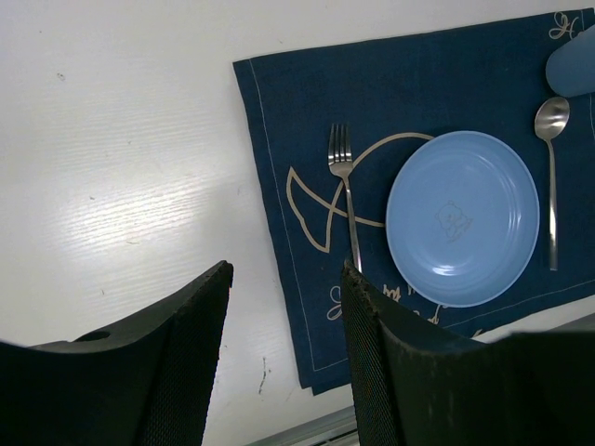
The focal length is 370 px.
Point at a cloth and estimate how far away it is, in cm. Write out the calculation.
Location: (405, 90)
Edge pixels: (413, 35), (476, 334)
Size in pixels = sqrt((476 - 413)**2 + (334 - 35)**2) = 306 px
Actual size ~ 36.3 cm
Depth = focal length * actual size / size in pixels = 370 * 36.3 / 306 = 43.9 cm
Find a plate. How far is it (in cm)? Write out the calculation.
Location: (463, 206)
Edge pixels: (462, 131), (462, 306)
Size in pixels = 306 - 131 = 175 px
Actual size ~ 19.9 cm
Depth = focal length * actual size / size in pixels = 370 * 19.9 / 175 = 42.1 cm
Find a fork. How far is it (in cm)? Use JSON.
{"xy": [339, 146], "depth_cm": 39.4}
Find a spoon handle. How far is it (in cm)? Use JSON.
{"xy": [550, 149], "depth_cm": 45.6}
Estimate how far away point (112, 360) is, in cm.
5.6
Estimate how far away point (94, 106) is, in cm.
34.3
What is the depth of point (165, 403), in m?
0.078
